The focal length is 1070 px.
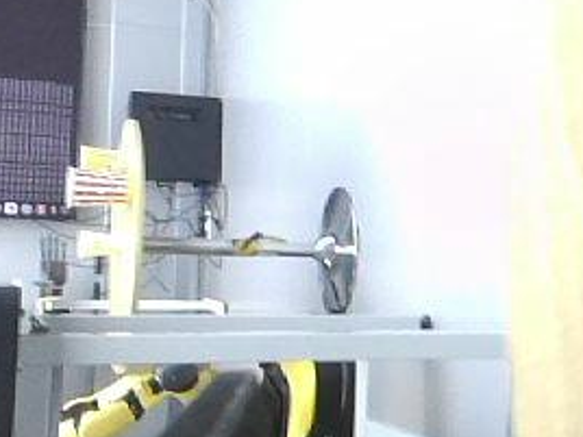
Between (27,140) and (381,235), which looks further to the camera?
(27,140)

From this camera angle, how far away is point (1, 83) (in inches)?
249.63

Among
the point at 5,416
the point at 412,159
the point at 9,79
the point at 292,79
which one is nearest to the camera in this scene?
the point at 5,416

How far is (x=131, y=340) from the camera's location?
1.906 metres

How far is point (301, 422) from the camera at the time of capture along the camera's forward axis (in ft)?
12.505

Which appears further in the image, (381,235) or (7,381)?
(381,235)

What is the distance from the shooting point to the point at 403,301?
3.452 m

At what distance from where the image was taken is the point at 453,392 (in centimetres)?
315.5

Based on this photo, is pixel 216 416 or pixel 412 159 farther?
pixel 412 159

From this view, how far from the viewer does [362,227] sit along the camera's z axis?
3.852m

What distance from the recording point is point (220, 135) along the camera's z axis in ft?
20.790

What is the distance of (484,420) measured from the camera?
2.959 meters

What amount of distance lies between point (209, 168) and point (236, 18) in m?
1.006

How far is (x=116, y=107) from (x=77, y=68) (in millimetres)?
309

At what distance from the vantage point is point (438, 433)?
3251mm

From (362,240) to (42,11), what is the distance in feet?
10.590

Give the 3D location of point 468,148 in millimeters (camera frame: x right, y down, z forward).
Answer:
(497, -195, 2990)

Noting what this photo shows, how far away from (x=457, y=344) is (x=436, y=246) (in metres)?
0.755

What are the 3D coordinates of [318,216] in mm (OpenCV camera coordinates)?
(111, -9, 4384)

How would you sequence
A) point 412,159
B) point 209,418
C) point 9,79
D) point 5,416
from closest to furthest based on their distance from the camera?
point 209,418 → point 5,416 → point 412,159 → point 9,79

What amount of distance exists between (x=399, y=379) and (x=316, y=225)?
98.9 centimetres

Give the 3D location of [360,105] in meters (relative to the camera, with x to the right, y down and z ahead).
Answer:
(0.247, -0.412, 3.902)

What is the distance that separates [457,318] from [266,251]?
1779 mm
